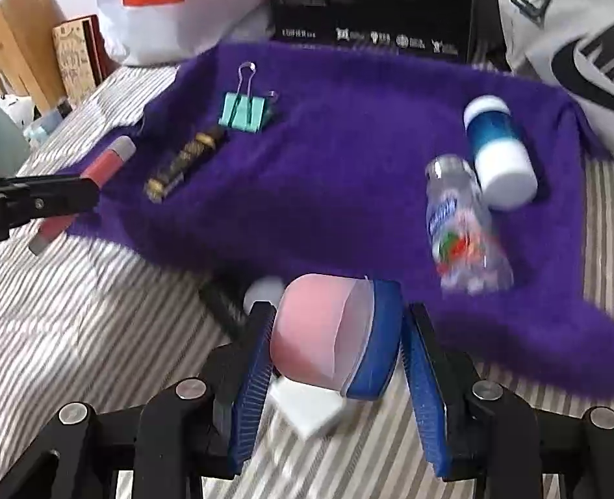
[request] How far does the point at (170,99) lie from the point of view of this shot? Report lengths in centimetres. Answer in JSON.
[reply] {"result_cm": 31.7}
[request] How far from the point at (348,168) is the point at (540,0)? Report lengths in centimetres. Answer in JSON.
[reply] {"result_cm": 20.8}
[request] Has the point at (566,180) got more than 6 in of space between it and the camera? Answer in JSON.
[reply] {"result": true}
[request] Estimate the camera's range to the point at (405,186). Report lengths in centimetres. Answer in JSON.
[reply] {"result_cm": 25.5}
